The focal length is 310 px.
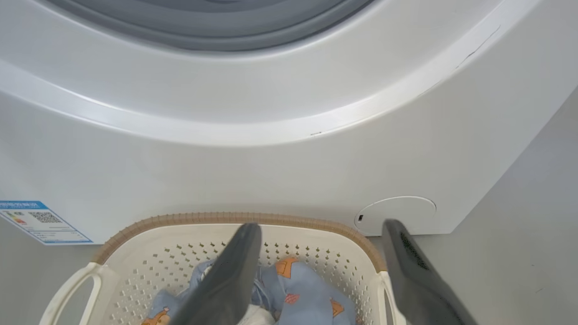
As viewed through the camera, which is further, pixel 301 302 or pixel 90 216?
pixel 90 216

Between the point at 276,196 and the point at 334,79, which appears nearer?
the point at 334,79

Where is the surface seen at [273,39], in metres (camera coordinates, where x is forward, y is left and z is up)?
(0.219, 0.010, 0.085)

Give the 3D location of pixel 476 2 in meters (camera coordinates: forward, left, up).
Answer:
(0.187, -0.121, 0.105)

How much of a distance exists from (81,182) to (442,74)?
13.34 inches

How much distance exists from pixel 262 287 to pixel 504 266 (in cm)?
35.4

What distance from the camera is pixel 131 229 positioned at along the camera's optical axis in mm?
322

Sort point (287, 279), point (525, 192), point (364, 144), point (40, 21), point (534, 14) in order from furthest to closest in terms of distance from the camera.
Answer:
1. point (525, 192)
2. point (287, 279)
3. point (364, 144)
4. point (40, 21)
5. point (534, 14)

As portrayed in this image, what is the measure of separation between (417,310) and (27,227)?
475 millimetres

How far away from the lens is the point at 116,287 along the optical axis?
32.2 cm

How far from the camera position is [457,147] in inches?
10.86

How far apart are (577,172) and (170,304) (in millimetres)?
726

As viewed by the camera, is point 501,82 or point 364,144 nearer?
point 501,82

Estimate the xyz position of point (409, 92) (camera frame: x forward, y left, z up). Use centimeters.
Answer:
(23.3, -9.4, 5.5)

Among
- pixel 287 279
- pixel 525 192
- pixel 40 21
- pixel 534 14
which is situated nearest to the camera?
pixel 534 14

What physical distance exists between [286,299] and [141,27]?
265mm

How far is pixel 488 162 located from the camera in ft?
0.966

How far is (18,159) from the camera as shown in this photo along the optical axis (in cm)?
29.2

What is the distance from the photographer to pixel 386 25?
0.206 meters

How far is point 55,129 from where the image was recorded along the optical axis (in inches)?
10.33

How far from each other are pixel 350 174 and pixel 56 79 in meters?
0.252

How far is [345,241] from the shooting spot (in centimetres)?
31.4

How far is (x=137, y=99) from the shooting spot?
0.849 ft
